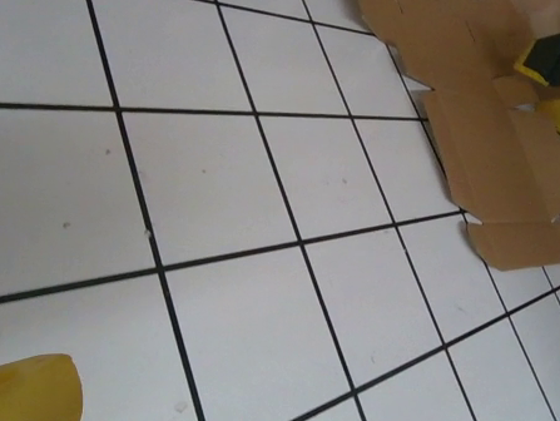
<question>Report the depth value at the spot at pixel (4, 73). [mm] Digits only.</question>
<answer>269</answer>
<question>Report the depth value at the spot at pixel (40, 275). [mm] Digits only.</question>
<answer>239</answer>
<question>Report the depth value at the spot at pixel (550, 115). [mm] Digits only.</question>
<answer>612</answer>
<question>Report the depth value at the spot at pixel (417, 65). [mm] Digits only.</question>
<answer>520</answer>
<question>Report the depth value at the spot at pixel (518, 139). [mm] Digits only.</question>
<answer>584</answer>
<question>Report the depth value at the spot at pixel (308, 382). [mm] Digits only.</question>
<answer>293</answer>
